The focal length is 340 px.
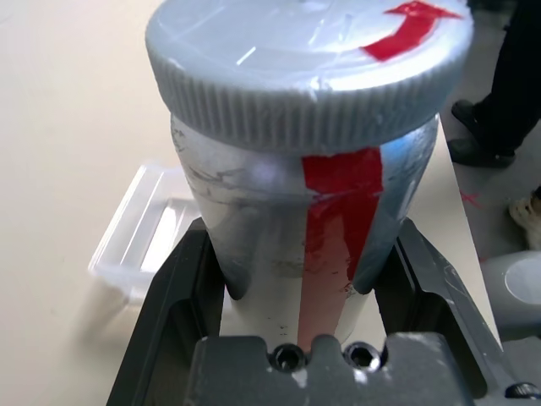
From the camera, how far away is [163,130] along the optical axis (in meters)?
0.289

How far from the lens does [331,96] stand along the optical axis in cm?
4.7

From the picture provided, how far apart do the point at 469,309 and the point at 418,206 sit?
0.660 ft

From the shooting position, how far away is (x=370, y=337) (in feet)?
0.631

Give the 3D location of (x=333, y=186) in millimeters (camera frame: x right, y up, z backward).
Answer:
(11, 3, -59)

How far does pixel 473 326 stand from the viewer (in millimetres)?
73

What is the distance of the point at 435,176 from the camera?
0.289 meters

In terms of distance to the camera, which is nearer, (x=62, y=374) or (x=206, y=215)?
(x=206, y=215)

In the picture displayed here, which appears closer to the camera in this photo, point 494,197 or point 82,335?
point 82,335

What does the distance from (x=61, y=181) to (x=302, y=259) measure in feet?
0.789

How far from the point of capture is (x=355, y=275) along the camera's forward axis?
8.7 centimetres

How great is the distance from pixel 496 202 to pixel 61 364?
1.453 meters

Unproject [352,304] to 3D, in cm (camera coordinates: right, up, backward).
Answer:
(2.6, -3.1, -10.4)

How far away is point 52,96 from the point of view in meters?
0.305

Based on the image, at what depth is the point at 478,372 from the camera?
0.216 feet

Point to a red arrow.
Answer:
[404,35]

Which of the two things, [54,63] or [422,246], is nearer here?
[422,246]

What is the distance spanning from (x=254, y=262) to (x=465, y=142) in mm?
1527
